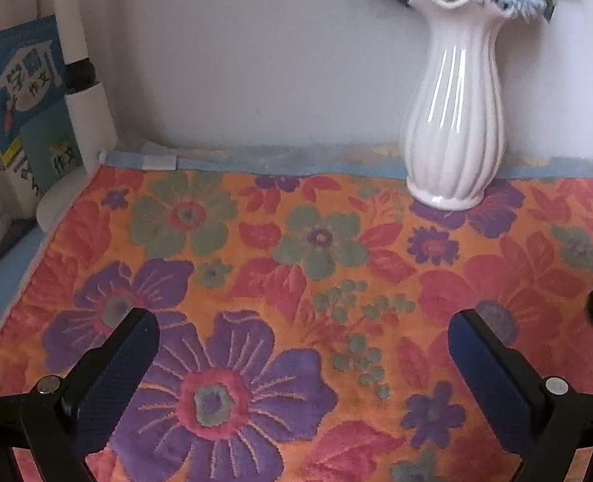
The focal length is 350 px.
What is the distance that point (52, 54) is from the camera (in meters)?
0.285

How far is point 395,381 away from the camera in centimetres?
16.2

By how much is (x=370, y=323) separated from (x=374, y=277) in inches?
1.42

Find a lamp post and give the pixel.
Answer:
(75, 50)

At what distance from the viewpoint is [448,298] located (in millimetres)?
199

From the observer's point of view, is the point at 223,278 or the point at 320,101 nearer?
the point at 223,278

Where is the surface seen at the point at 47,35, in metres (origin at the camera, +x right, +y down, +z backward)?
(-0.289, -0.226, -0.265)

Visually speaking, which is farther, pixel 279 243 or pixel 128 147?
pixel 128 147

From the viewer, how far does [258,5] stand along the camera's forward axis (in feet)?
0.927

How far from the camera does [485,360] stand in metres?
0.080

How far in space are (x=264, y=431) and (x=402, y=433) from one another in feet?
0.213

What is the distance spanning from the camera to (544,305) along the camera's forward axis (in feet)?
0.600

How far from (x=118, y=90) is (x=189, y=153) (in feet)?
0.425

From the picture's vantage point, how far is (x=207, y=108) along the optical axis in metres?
0.360

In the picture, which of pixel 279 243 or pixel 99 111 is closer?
pixel 279 243

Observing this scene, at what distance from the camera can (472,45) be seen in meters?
0.191

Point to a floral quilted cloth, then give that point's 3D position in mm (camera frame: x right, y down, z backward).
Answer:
(305,286), at (6, 29, -216)

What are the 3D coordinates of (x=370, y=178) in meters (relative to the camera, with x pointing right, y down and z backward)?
(0.067, -0.056, -0.305)

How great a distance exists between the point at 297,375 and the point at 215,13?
33.3 centimetres
